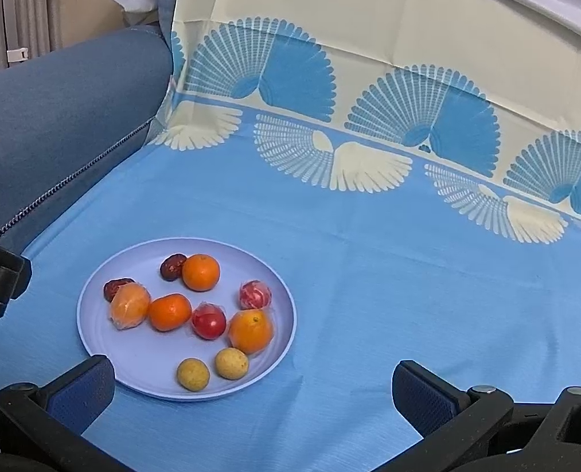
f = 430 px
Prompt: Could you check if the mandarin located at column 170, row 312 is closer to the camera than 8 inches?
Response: no

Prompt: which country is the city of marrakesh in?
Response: morocco

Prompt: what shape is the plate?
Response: the plate is round.

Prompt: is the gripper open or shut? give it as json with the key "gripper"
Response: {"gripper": "open"}

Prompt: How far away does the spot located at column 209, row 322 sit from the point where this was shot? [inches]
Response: 14

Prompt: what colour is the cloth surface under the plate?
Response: light blue

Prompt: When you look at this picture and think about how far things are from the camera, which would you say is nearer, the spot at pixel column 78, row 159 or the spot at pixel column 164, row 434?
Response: spot at pixel column 164, row 434

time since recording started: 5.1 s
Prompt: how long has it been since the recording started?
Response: it's been 5.1 s since the recording started.

